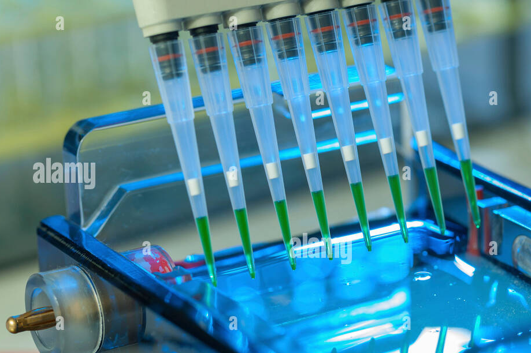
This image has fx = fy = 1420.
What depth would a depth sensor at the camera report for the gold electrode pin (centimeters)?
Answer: 31.2cm
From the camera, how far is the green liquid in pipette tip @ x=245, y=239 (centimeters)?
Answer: 31.2cm
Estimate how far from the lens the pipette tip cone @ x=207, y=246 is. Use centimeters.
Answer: 31.1cm
